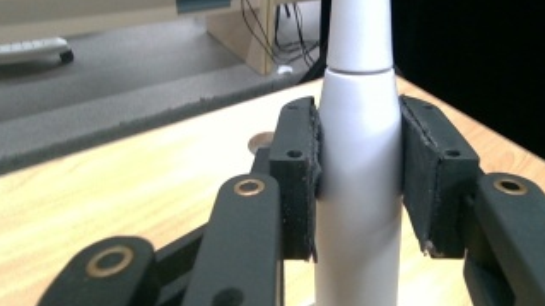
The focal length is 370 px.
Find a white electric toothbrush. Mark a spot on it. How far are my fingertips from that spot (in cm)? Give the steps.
Where the fingertips would meet: pixel (349, 132), depth ≈ 11.4 cm
White electric toothbrush: pixel (359, 197), depth ≈ 8.9 cm
Ahead = object depth - fingertip depth = 8.9 - 11.4 = -2.5 cm
Right of the fingertips ≈ 0.0 cm
Down from the fingertips ≈ 1.4 cm
Total distance = sqrt(ahead^2 + right^2 + down^2) = sqrt((-2.5)^2 + 0.0^2 + 1.4^2) = 2.9 cm
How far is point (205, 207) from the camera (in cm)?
31.6
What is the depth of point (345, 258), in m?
0.092
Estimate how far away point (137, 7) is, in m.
1.229
